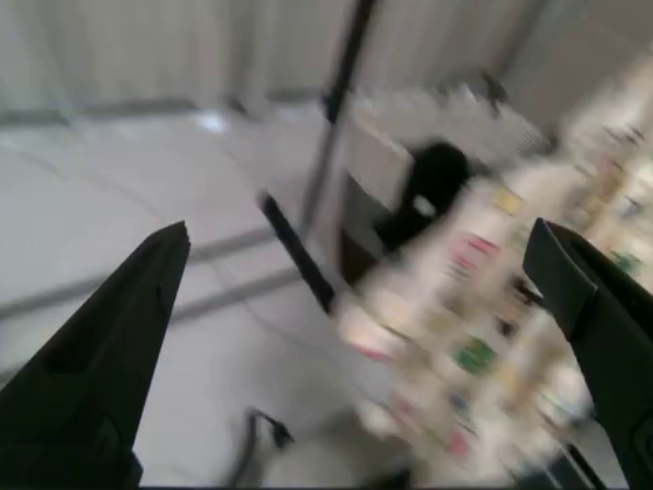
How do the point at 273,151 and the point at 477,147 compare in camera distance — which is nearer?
the point at 477,147

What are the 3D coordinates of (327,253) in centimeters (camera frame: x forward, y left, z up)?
(121.8, -0.5, -2.5)

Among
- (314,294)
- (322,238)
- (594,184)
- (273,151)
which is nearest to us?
(594,184)

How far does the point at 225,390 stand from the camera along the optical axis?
0.914 metres

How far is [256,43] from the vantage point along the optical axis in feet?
4.291

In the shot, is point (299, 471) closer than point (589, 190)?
No

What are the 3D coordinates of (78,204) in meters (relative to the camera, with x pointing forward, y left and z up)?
(1.116, 0.627, 0.102)

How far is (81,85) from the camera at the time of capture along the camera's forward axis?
1.227 m

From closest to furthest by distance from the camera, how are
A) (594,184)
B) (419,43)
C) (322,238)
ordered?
(594,184) → (322,238) → (419,43)

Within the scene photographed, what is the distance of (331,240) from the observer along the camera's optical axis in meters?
1.254

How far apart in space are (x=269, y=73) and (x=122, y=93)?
446 mm

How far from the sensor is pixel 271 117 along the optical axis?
5.095 ft

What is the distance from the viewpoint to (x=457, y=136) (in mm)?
1093

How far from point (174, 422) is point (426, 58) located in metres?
1.609

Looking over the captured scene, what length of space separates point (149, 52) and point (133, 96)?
0.144 meters

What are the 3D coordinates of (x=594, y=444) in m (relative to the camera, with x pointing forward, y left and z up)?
(1.056, -0.643, -0.477)

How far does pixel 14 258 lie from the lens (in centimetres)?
98.3

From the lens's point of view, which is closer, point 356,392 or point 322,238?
point 356,392

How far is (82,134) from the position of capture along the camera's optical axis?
1.272 m

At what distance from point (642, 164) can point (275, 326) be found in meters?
0.843

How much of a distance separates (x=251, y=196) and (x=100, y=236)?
41.2 centimetres

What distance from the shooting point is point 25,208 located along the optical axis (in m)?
1.069

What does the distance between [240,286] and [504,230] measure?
2.699ft
